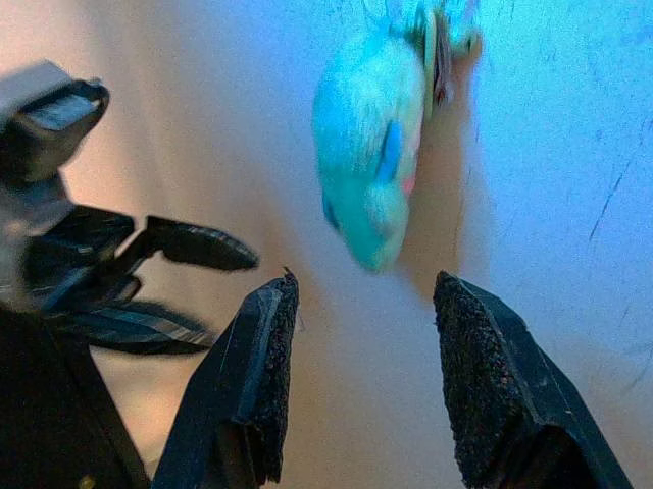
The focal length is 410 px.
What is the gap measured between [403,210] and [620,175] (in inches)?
3.05

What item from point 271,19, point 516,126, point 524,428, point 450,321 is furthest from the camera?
point 271,19

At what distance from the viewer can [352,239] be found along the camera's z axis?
0.617 ft

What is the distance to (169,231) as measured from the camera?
0.801 ft

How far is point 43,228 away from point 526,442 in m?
0.211

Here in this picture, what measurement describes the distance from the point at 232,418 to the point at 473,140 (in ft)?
0.479

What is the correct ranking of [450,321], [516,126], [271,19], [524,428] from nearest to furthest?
1. [524,428]
2. [450,321]
3. [516,126]
4. [271,19]

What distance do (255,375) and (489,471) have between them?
47mm

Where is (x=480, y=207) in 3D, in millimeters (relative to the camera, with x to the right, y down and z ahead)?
(66, -14, 178)

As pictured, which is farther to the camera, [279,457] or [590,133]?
[590,133]

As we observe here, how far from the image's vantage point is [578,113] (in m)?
0.141

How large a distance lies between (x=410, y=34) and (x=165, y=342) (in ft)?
0.536

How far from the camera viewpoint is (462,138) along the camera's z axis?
0.569 ft

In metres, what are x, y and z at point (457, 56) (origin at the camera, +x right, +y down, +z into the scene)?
(0.052, -0.073, 0.164)

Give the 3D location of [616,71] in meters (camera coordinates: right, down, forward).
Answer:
(0.092, -0.053, 0.131)

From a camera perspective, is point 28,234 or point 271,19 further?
point 271,19

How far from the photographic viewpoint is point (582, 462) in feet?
0.206

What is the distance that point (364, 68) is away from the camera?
0.156 m

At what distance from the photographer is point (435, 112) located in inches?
6.99

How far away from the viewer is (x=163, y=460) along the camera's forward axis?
6.3cm

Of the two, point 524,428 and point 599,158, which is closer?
point 524,428

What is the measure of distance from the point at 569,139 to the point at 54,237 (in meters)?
0.223

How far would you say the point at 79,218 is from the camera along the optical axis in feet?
0.694
